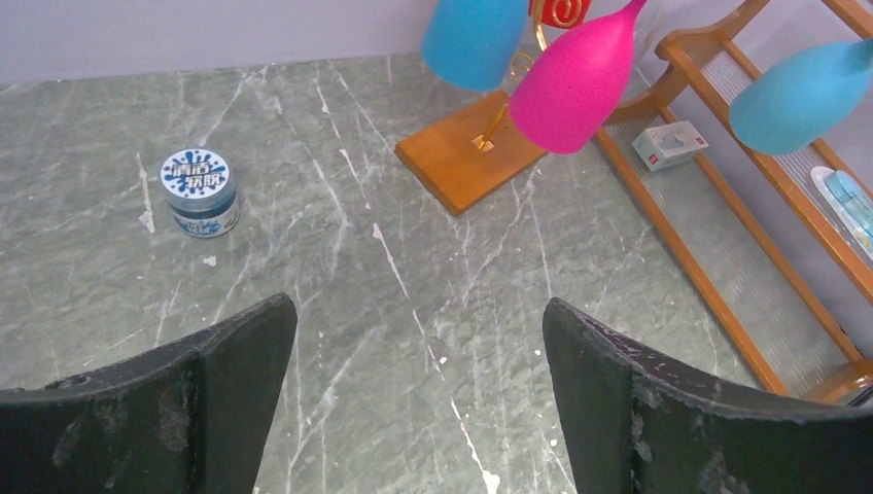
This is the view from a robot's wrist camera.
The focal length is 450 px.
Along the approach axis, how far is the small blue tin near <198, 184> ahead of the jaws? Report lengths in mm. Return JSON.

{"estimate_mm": 222}

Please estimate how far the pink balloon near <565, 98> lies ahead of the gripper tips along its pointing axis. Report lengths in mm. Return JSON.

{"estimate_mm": 241}

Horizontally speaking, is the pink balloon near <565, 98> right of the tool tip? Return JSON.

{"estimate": true}

